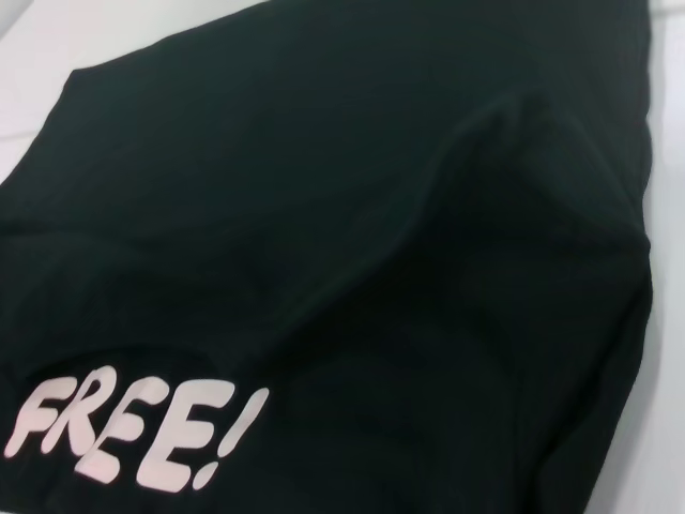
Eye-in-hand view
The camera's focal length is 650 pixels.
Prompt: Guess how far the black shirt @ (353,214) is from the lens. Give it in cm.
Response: 33.8

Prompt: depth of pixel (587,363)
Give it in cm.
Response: 24.1

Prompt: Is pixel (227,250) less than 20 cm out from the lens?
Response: No

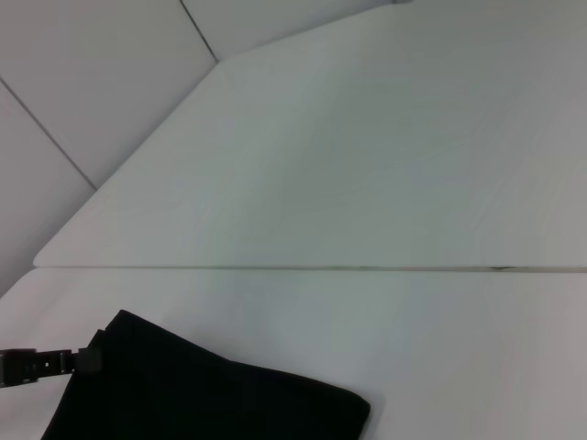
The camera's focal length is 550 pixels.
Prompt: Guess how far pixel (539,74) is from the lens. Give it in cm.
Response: 57.0

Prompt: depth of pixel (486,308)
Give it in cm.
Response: 38.2

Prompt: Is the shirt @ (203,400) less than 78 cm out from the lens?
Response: Yes

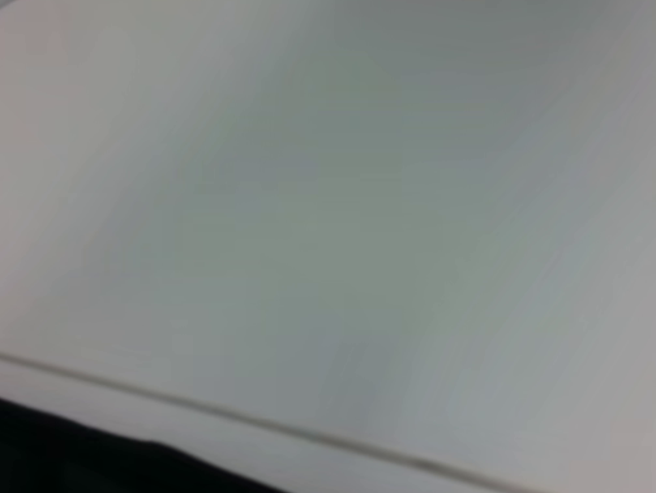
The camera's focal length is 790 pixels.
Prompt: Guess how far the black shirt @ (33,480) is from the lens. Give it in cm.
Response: 38.8

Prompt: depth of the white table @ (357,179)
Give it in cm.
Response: 56.5

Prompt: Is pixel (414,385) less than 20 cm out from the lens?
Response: No

